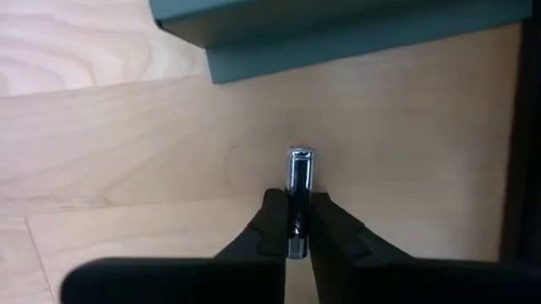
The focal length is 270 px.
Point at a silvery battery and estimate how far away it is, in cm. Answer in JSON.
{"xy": [299, 172], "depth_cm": 9.2}
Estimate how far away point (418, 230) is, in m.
0.103
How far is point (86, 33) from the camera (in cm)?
8.5
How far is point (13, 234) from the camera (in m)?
0.103
